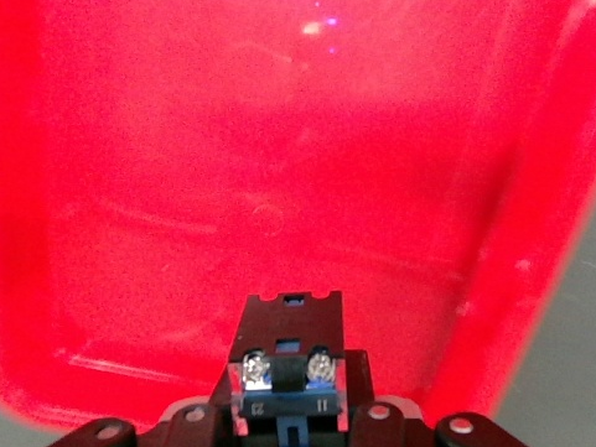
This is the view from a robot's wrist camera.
The real-world distance between the dark-bodied button near column 286, row 375 and the spot at pixel column 255, row 198 is approximately 13.0 cm.
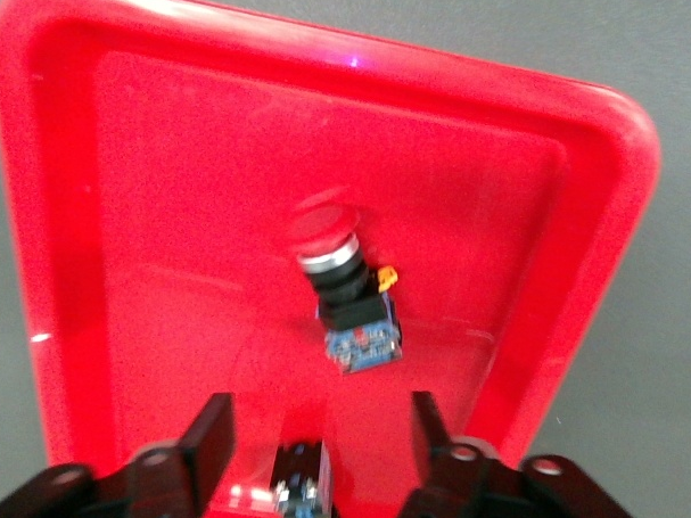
The real-world distance between the spot at pixel column 66, row 298 and the red button near column 302, row 492 is approximately 16.5 cm.
